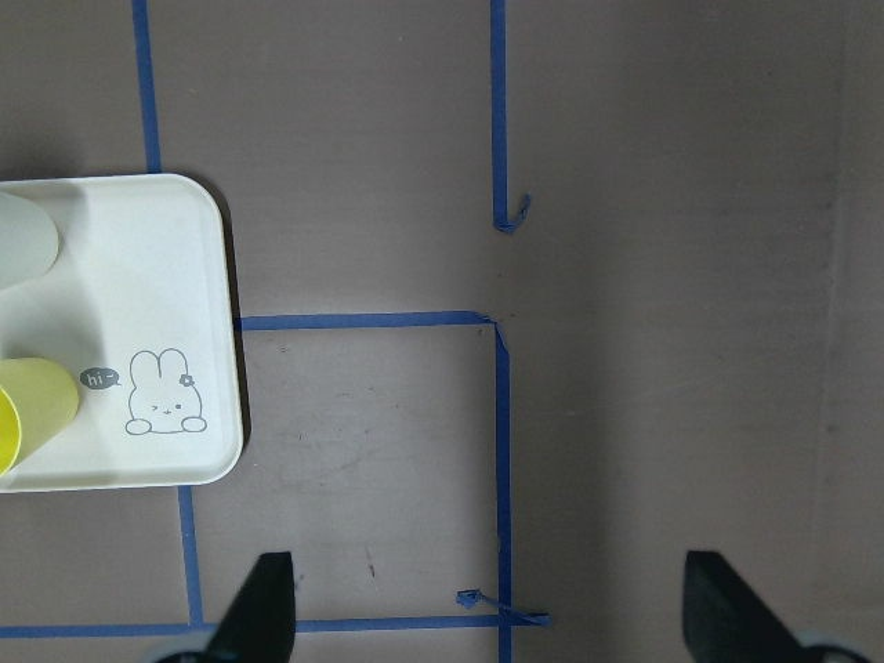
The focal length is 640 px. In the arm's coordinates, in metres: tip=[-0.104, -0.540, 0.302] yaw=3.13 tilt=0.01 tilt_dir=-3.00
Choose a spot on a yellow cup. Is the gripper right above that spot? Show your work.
Yellow cup: pixel (37, 392)
Going straight down, the gripper lands at: (460, 365)
Gap right in the image ≈ -0.277 m
Gap up in the image ≈ -0.004 m
Image right, in the arm's axes = (cos(yaw), sin(yaw)) = (cos(3.13), sin(3.13)) = (-1.000, 0.012)
Image up, in the arm's axes = (-sin(yaw), cos(yaw)) = (-0.012, -1.000)
Move = gap right * image right + gap up * image up = -0.277 * (-1.000, 0.012) + (-0.004) * (-0.012, -1.000) = (0.277, 0.001) m
New position = tip + move = (-0.104, -0.540) + (0.277, 0.001) = (0.173, -0.539) m
Distance to move = sqrt(0.277^2 + 0.001^2) = 0.277 m
Lined up (within 0.02 m)? 0.277 >= 0.02, so no
